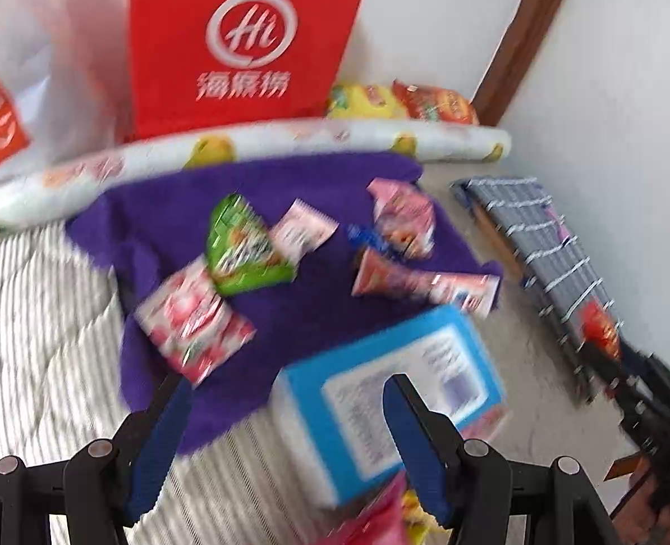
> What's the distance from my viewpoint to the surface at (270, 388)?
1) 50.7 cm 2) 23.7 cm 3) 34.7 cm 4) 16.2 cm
2) 23.7 cm
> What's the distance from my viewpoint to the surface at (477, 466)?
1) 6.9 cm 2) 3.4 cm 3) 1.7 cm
1) 6.9 cm
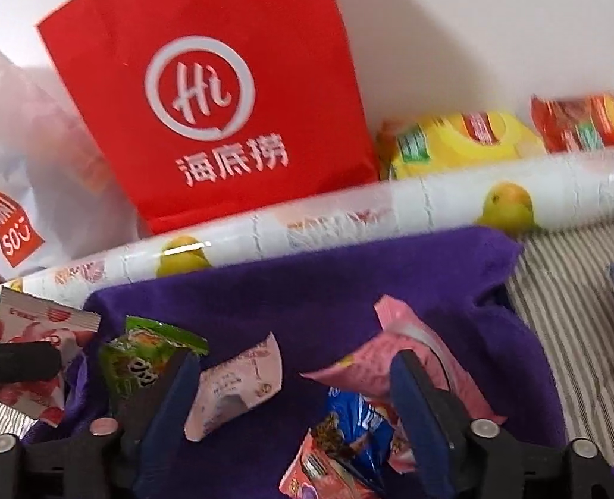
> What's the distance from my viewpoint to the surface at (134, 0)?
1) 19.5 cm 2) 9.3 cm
1) 19.5 cm
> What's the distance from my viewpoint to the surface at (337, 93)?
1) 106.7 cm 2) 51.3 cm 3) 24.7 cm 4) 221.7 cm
3) 24.7 cm
